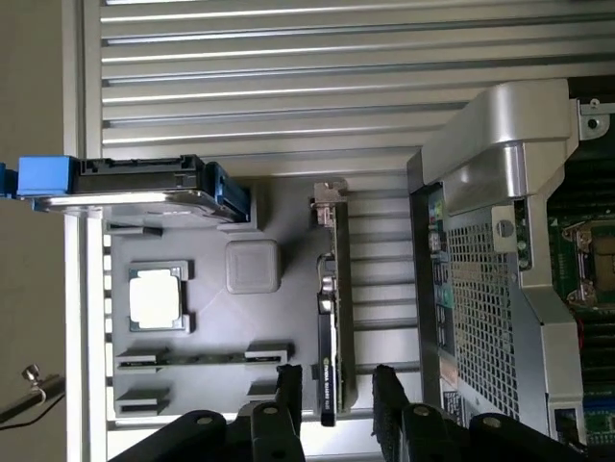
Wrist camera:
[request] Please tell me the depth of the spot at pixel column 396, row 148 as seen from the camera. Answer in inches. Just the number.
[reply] 14.0
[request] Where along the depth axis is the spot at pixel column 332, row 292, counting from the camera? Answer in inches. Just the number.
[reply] 10.5
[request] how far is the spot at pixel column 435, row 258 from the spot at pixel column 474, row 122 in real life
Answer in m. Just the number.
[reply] 0.142
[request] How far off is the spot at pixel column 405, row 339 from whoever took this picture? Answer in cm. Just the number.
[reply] 34.4
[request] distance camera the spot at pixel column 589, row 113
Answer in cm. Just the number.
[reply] 18.4
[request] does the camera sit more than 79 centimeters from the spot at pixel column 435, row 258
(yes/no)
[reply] no
